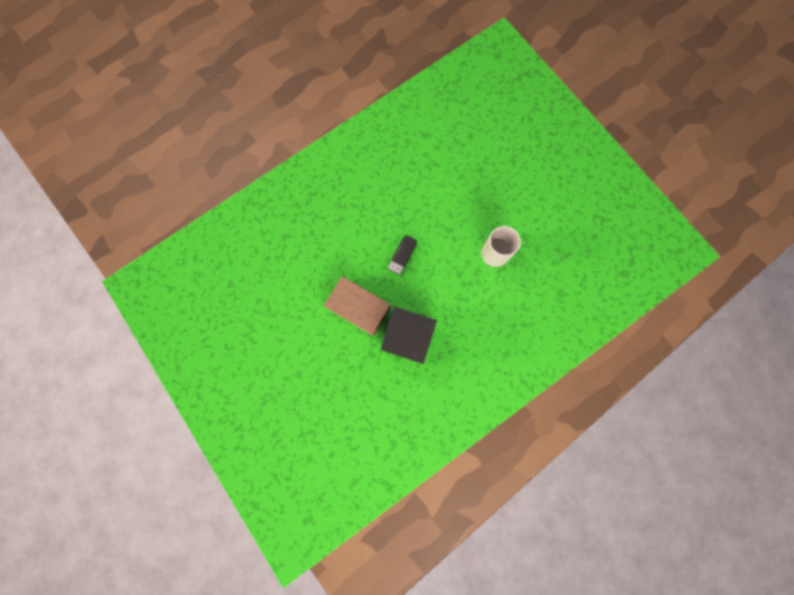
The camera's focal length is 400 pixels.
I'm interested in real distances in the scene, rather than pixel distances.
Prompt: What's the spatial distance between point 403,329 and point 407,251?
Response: 9.5 cm.

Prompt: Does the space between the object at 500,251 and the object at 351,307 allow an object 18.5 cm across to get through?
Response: No.

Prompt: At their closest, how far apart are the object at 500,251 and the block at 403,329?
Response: 8.9 cm.

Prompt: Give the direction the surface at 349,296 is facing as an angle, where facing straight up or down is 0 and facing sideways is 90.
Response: 0 deg.

